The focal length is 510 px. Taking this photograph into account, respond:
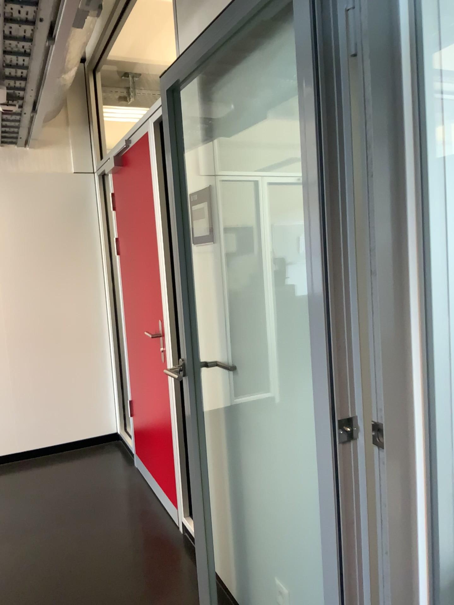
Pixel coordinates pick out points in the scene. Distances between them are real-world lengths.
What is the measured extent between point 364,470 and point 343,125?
76 cm

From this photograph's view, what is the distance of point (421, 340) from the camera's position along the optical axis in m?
1.00

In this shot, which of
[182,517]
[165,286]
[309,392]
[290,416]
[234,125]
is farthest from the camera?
[182,517]

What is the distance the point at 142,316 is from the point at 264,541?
5.68ft

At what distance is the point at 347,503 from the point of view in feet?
3.66

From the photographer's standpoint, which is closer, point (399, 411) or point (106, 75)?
point (399, 411)

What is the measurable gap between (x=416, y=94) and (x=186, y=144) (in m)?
1.12

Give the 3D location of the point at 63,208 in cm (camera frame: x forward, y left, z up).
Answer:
(386, 125, 71)

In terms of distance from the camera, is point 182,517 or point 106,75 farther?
point 106,75

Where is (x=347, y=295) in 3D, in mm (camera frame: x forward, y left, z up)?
(1093, -258, 11)

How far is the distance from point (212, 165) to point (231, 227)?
0.27 m

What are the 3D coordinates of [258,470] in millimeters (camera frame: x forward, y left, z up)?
(1728, -102, -578)

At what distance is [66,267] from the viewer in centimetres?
389

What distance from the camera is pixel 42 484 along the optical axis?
11.0 ft

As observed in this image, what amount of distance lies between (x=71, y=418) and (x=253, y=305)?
281 cm

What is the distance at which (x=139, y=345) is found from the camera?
323 cm

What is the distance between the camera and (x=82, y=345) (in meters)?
3.98

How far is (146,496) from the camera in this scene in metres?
3.08

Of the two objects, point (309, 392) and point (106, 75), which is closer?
point (309, 392)

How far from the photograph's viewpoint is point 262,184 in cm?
151

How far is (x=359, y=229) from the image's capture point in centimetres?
111

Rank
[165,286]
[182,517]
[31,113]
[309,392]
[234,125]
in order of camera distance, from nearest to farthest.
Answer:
[309,392], [234,125], [165,286], [182,517], [31,113]

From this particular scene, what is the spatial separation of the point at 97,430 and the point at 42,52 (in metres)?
2.87
